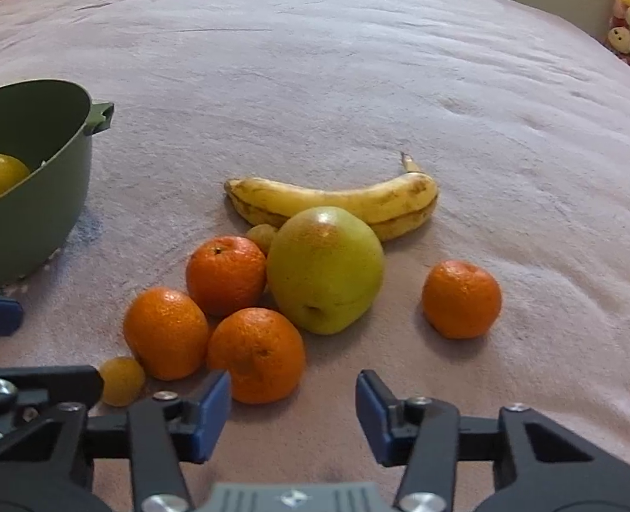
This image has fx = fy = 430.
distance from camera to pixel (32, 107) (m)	0.30
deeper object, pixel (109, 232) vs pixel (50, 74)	pixel (50, 74)
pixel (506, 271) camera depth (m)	0.29
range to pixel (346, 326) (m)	0.24
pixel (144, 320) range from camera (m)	0.20
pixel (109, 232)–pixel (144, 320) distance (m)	0.12
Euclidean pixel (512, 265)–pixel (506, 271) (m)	0.01
